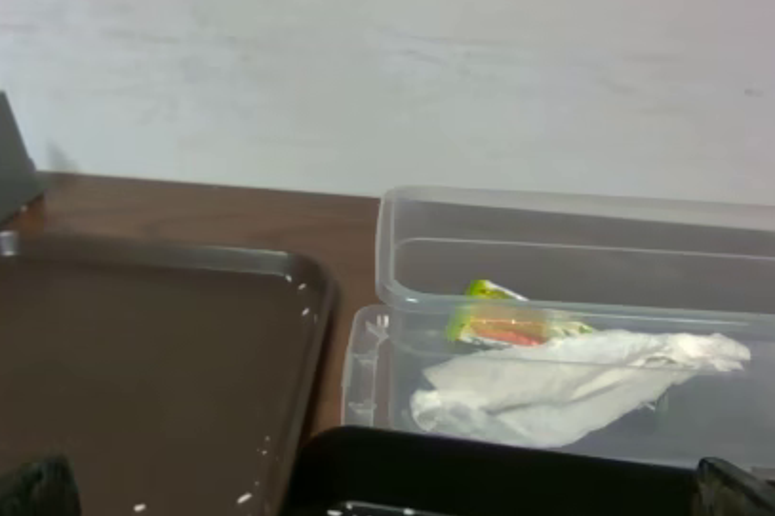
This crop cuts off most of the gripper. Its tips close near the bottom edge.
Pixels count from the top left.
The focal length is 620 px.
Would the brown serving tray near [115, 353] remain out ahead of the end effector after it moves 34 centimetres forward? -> Nope
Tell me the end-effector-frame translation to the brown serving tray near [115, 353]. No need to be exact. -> Left by 16 centimetres; down by 13 centimetres; forward by 26 centimetres
